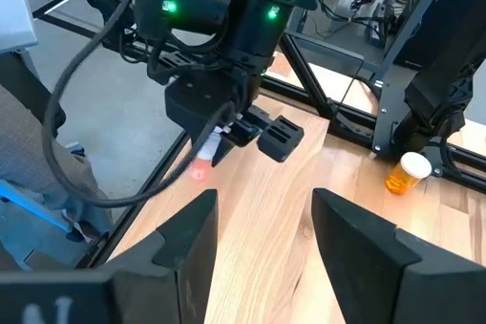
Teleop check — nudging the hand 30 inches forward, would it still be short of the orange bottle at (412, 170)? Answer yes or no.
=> No.
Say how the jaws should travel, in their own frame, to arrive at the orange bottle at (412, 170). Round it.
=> 26 centimeters to the right, then 14 centimeters down, then 34 centimeters forward.
